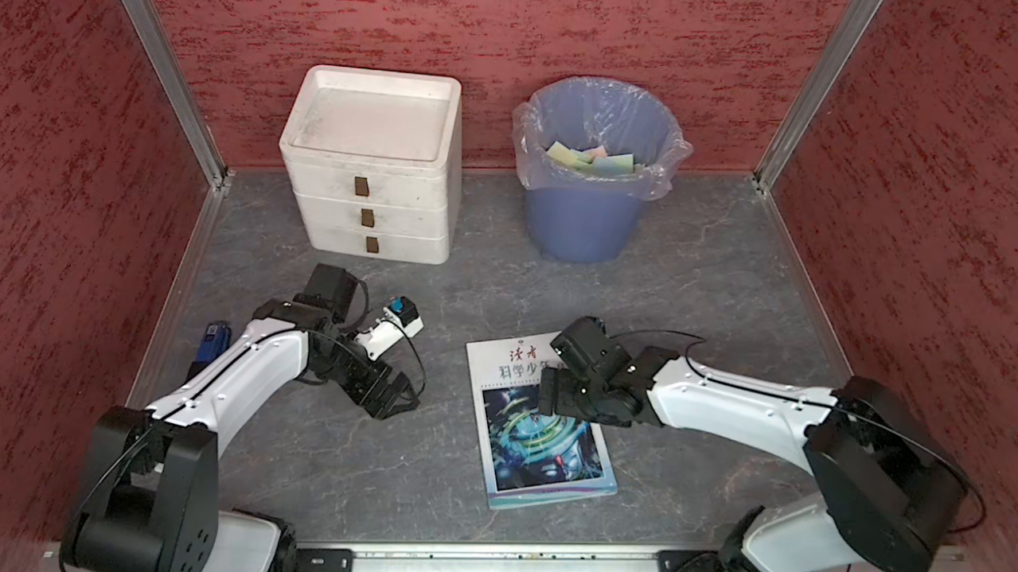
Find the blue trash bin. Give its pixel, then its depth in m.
(583, 218), 0.983 m
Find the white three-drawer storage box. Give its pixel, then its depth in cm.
(372, 156), 91.6 cm
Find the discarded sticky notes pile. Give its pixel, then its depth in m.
(594, 158), 1.066 m
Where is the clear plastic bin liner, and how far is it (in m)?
(582, 133), 1.063 m
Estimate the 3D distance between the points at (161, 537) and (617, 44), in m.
0.955
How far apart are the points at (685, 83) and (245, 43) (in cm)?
81.7
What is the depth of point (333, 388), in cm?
92.6
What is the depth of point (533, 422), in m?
0.886
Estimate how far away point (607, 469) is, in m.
0.840
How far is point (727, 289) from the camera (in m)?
1.053
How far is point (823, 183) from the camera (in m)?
1.088
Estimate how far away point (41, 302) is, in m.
0.760
